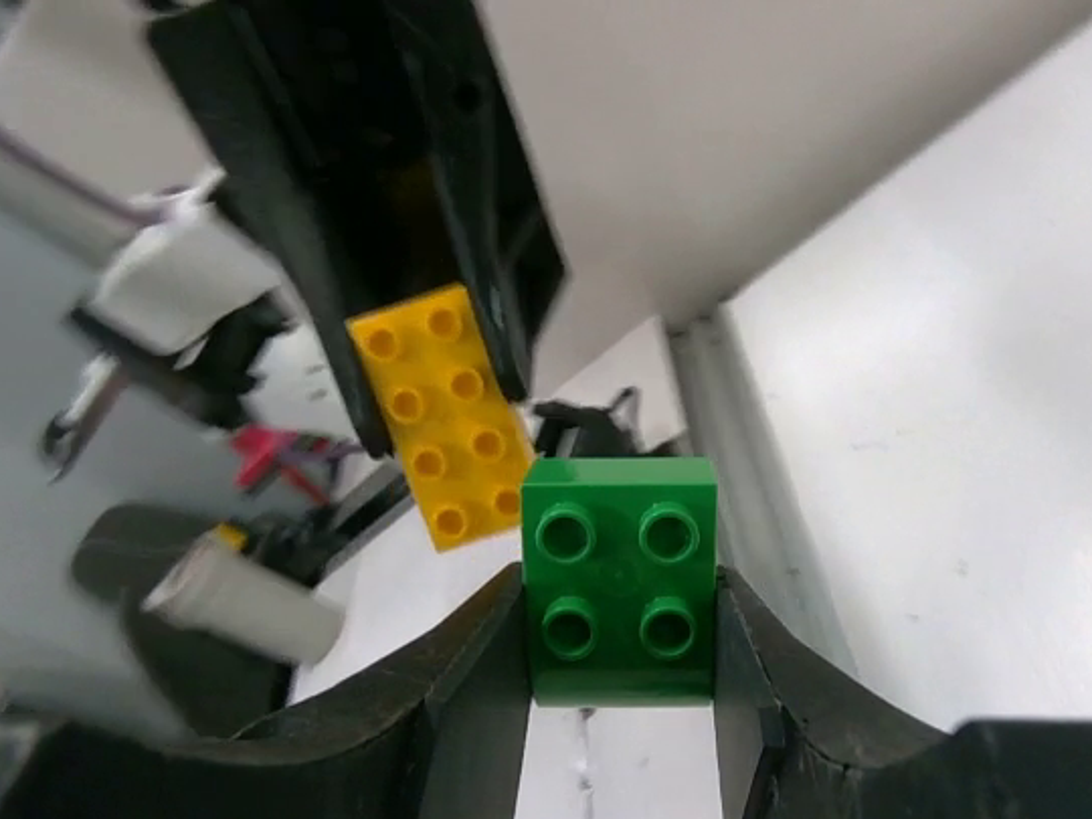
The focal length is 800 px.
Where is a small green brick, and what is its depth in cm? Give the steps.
Position in the image: (621, 530)
Endpoints: (619, 460), (619, 704)
Apparent span = 704 - 460 = 244 px
True span ≈ 4.1 cm
Depth = focal length · true span / apparent span = 800 · 4.1 / 244 = 13.4 cm
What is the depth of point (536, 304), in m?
0.24
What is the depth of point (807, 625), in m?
0.51
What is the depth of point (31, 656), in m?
2.32
